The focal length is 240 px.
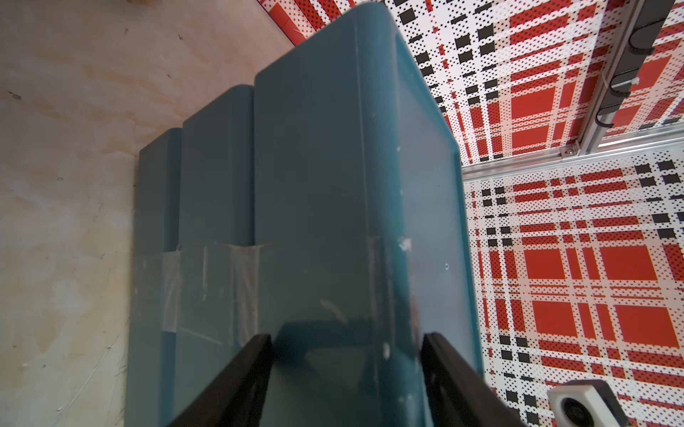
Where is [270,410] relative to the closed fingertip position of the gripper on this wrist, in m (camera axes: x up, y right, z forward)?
(-0.025, -0.029, 0.000)

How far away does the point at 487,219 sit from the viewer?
0.679 meters

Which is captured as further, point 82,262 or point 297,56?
point 82,262

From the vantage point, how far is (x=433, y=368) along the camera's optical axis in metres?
0.082

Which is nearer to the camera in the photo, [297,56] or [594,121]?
[297,56]

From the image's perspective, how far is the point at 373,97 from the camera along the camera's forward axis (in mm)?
86

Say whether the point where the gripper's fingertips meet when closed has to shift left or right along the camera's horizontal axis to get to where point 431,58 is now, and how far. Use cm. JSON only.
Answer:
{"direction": "right", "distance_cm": 16.3}

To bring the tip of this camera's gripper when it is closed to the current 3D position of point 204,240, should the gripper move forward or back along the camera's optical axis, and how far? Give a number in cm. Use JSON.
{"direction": "forward", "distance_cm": 3.6}

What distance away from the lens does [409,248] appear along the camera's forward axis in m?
0.084

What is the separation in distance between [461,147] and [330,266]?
0.676 meters

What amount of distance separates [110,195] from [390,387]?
0.234 meters

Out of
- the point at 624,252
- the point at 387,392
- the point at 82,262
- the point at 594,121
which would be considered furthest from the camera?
the point at 624,252

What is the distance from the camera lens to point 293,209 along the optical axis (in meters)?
0.099

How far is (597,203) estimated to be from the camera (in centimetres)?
56.4

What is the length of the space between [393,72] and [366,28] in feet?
0.061

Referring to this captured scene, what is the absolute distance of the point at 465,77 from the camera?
0.463 metres

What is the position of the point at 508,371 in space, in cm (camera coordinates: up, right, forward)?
(-35.4, 39.0, 56.2)

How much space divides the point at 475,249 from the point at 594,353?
29.3cm

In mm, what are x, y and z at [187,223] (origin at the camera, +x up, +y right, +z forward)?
(-7, -93, 144)

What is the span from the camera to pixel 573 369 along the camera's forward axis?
50.7 cm

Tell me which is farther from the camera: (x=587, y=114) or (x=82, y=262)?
(x=587, y=114)

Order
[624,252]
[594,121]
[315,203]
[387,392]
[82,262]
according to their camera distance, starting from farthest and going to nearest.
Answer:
[624,252] → [594,121] → [82,262] → [315,203] → [387,392]

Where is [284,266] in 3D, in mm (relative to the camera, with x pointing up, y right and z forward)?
(-21, -24, 99)

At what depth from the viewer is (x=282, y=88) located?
4.37 inches

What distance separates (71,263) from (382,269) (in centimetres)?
22.0

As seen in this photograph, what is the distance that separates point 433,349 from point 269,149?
3.99 inches

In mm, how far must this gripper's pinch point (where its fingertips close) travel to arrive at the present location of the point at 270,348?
29
